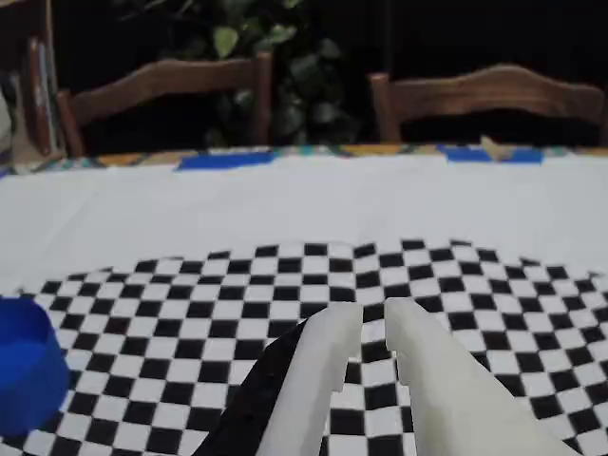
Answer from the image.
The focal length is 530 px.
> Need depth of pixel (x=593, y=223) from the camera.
46.5 cm
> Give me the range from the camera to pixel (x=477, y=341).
32.5 cm
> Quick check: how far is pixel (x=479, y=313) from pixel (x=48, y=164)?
59.1 cm
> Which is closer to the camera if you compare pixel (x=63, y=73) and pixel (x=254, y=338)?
Pixel (x=254, y=338)
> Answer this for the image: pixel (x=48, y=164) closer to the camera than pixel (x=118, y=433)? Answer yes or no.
No
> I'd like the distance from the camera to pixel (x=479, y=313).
35.0 cm
